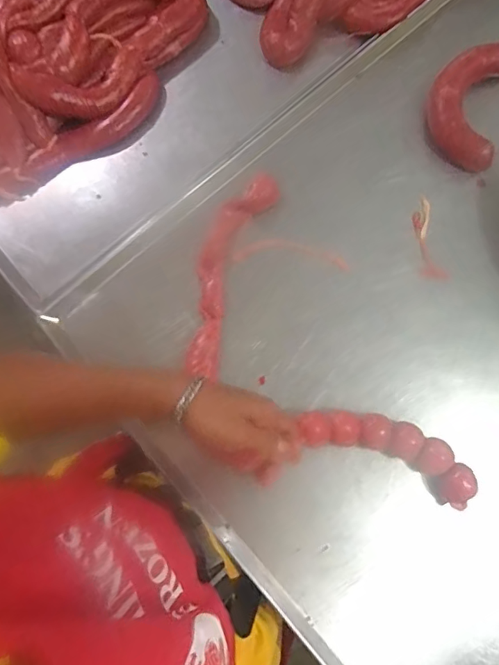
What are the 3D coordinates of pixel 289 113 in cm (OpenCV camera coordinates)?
(5.2, -28.8, 57.9)

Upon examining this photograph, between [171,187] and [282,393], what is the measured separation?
29.5 cm

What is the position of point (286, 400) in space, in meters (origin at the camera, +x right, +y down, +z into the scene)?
(0.041, 0.073, 0.504)

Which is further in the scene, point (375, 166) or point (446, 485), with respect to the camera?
point (375, 166)

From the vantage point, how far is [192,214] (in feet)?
1.812

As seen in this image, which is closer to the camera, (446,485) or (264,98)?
(446,485)

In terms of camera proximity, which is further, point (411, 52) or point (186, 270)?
point (411, 52)

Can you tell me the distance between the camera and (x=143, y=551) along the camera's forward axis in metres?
0.307

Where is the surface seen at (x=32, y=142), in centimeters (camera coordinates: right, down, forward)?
(-28.1, -24.6, 57.8)

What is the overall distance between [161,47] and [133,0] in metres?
0.070

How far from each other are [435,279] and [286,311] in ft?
0.592

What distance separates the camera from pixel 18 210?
57.7cm

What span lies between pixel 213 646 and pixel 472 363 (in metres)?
0.380

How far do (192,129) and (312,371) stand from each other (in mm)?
360

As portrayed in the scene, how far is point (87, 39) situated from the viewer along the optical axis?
57.6 cm

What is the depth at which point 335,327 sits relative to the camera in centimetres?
52.4

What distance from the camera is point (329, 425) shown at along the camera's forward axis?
46.4cm

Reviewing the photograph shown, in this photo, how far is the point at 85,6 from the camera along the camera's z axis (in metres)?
0.574

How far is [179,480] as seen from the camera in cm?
47.7

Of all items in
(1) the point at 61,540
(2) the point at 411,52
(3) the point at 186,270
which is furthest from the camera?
(2) the point at 411,52

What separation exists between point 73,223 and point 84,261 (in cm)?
5.9

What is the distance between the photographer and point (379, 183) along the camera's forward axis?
562mm

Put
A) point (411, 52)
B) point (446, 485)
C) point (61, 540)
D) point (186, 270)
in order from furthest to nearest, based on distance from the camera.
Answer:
point (411, 52) > point (186, 270) > point (446, 485) > point (61, 540)
